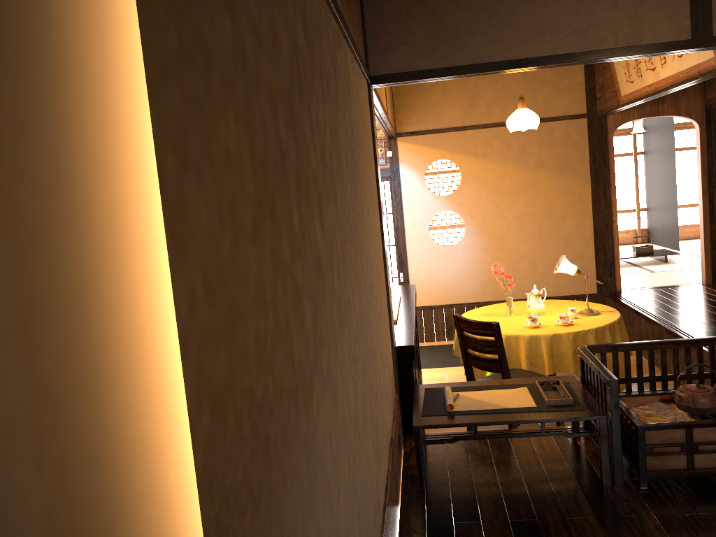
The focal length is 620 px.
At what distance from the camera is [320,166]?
56.9 inches

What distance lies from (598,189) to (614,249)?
28.2 inches

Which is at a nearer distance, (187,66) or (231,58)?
(187,66)

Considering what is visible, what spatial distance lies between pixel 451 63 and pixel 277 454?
9.23 feet

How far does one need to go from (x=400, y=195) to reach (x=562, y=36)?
4.09 m

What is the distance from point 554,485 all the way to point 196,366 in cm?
272

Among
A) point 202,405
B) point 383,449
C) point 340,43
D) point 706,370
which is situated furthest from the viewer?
point 706,370

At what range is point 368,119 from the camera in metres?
3.14

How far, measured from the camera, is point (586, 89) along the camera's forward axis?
692 cm

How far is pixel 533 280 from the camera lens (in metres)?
7.21

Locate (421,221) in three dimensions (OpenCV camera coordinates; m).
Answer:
(0.74, -0.34, 7.26)

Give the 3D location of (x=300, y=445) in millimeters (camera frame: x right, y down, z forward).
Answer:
(-92, 311, 992)

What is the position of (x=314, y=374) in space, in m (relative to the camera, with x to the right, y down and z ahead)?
(-0.08, 0.23, 1.16)

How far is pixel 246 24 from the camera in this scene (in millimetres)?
878

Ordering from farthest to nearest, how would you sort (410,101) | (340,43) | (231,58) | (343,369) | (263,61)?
1. (410,101)
2. (340,43)
3. (343,369)
4. (263,61)
5. (231,58)

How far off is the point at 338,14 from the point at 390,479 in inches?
69.1

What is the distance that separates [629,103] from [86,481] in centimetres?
624

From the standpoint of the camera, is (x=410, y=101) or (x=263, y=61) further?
(x=410, y=101)

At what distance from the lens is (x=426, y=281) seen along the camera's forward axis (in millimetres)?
7334

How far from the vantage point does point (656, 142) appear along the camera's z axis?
10331 millimetres

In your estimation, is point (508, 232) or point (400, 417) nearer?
point (400, 417)

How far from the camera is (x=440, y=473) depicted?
10.2 feet

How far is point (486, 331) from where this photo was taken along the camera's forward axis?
4.07m
